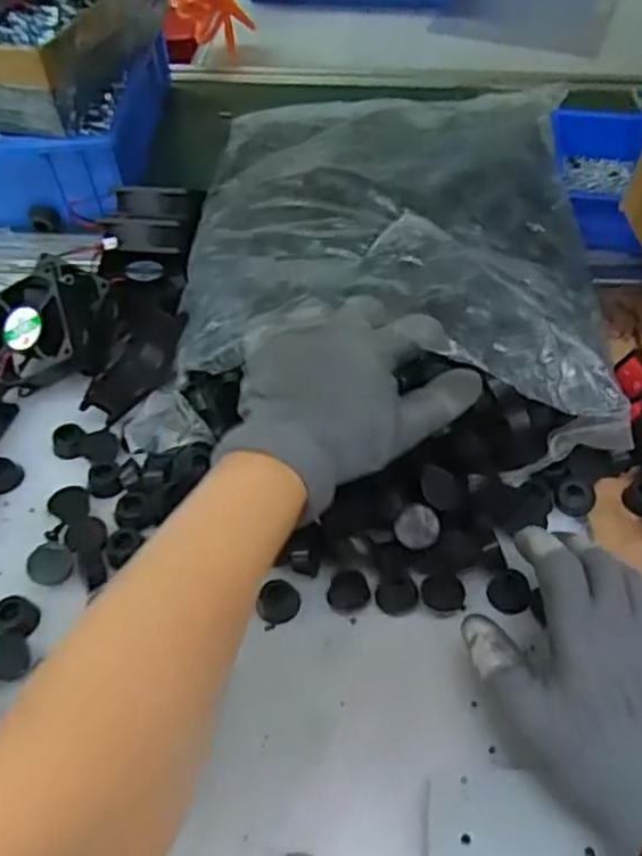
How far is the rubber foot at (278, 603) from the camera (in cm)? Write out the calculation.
Edges: (275, 579), (274, 627)
Real size ≈ 2.7 cm
Size in pixels = √((275 - 274)² + (627 - 579)²) = 48 px
Focal length ≈ 730 px
Depth = focal length × real size / size in pixels = 730 × 2.7 / 48 = 41.1 cm
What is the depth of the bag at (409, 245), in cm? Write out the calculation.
Edges: (175, 359), (610, 356)
Real size ≈ 32.2 cm
Size in pixels = √((610 - 175)² + (359 - 356)²) = 435 px
Depth = focal length × real size / size in pixels = 730 × 32.2 / 435 = 54.0 cm
